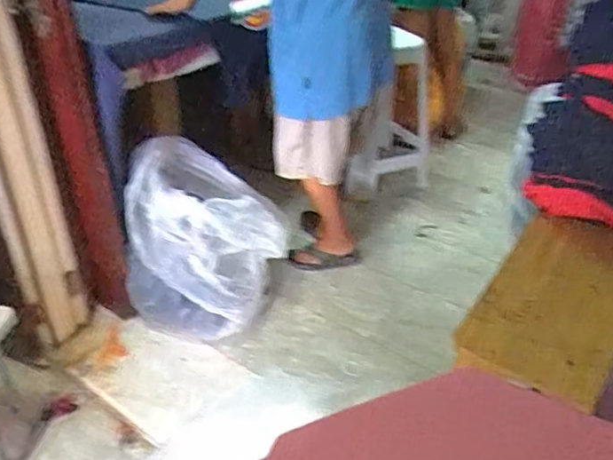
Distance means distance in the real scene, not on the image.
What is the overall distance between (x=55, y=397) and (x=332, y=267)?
895mm

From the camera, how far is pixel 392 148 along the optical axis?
8.090ft

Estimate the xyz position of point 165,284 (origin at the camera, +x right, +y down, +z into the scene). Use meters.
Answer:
(-0.372, 0.144, 1.509)

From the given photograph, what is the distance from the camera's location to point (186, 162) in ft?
5.44

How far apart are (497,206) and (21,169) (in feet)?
5.26

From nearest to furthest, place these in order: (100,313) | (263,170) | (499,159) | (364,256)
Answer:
1. (100,313)
2. (364,256)
3. (263,170)
4. (499,159)

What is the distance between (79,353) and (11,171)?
0.54 metres

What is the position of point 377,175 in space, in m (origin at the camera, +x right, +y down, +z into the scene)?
(0.274, -0.210, 2.193)

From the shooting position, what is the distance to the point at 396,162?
2.29m

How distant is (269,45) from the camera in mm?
1665

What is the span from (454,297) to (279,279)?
564 millimetres

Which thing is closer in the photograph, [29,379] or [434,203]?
[29,379]

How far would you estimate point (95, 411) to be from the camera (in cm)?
146.4

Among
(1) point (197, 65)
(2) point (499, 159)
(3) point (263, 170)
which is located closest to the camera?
(1) point (197, 65)

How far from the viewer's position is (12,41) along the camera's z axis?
122.3 cm

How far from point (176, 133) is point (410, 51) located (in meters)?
1.00

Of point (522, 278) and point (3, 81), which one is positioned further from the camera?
point (3, 81)

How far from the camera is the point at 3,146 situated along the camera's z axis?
1.30m

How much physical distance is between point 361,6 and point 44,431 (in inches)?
50.60

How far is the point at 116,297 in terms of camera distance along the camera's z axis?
5.461 ft

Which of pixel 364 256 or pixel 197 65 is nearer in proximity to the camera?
pixel 197 65

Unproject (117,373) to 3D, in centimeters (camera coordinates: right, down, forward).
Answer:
(-51.1, 38.7, 154.6)

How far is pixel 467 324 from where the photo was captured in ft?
3.30
